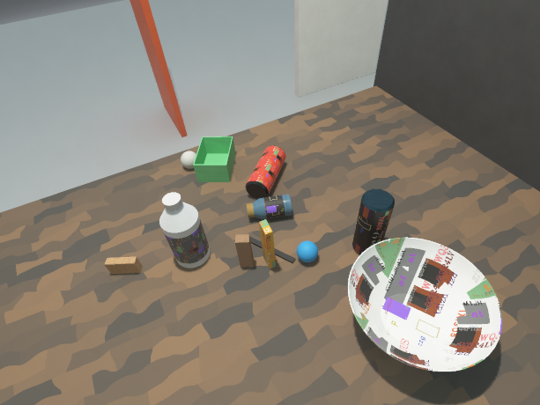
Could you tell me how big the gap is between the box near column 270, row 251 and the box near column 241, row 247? 0.019 m
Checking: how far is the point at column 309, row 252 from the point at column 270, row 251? 0.073 m
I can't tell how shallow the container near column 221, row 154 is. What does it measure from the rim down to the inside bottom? 0.051 m
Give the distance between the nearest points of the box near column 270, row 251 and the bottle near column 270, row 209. 0.079 m
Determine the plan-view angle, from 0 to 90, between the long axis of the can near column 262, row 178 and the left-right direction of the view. 71 degrees
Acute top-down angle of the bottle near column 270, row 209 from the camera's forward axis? 85 degrees
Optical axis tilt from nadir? 44 degrees
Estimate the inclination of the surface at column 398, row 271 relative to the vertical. 43 degrees
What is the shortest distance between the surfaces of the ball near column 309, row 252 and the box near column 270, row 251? 0.042 m
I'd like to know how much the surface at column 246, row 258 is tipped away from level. 90 degrees
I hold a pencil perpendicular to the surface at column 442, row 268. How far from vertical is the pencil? 53 degrees
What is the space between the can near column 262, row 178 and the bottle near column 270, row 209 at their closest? 0.016 m
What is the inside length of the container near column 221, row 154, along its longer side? 0.102 m
